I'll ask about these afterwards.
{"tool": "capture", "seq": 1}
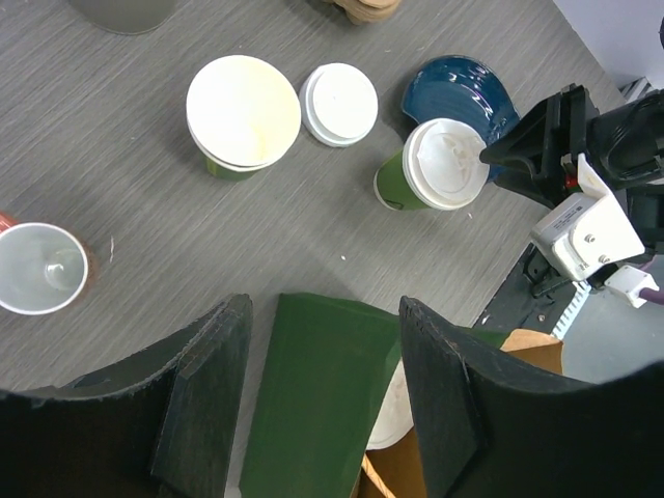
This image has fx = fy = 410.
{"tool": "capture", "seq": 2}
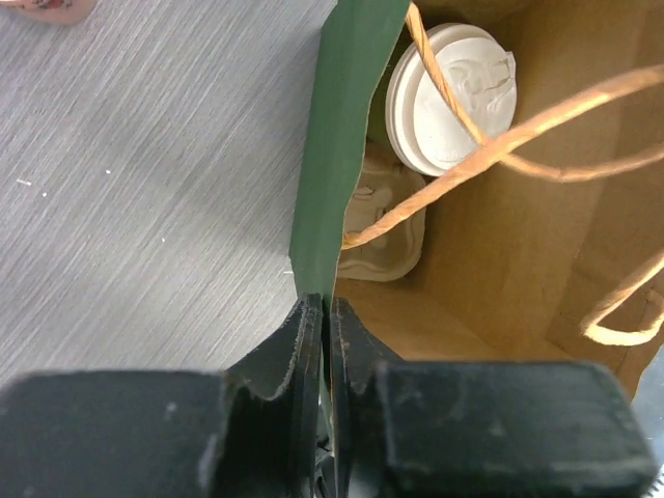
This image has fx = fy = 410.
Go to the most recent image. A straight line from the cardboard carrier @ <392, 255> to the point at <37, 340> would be 13.1 in long.
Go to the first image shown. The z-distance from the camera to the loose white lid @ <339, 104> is 17.7 in.
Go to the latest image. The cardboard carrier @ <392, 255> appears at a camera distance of 13.8 in.
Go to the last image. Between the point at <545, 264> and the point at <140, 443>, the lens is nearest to the point at <140, 443>.
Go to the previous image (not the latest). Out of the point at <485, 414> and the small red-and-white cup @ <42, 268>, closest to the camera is the point at <485, 414>.
